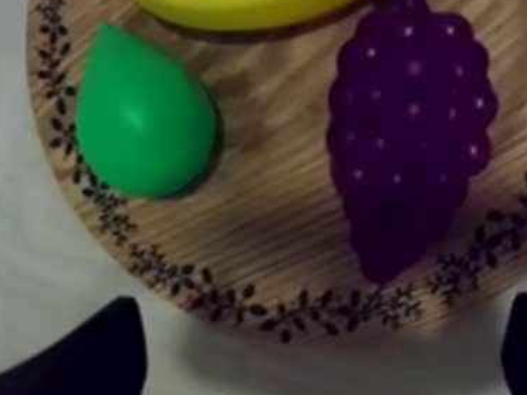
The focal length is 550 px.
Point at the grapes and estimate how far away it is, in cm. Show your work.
Pixel: (411, 127)
Edges: (329, 107), (486, 133)
Size in pixels = sqrt((486 - 329)^2 + (133 - 107)^2) = 159 px
True size: about 6.4 cm
Depth = focal length * true size / size in pixels = 550 * 6.4 / 159 = 22.1 cm
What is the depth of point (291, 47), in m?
0.26
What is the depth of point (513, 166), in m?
0.24
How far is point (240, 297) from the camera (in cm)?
27.8
